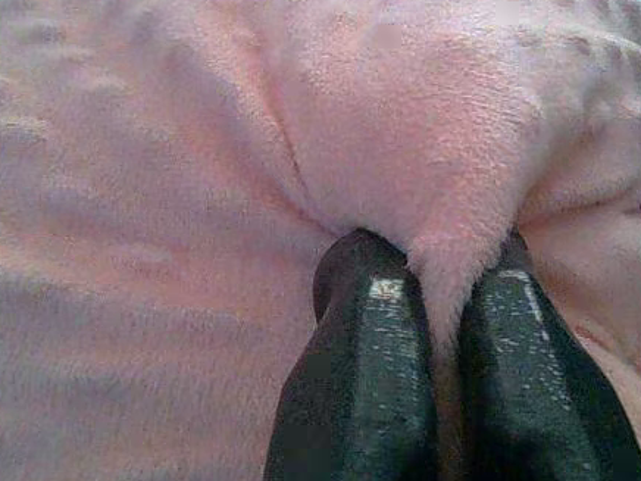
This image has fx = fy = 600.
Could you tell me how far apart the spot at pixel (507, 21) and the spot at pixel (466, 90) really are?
1.2 inches.
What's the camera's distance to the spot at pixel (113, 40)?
5.4 inches.
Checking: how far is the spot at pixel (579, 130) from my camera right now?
4.0 inches.
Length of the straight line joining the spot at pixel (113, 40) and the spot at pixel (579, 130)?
4.1 inches.
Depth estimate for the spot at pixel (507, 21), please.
4.2 inches.
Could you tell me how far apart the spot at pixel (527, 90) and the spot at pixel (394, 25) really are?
1.2 inches.
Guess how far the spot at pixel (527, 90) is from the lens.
3.5 inches.
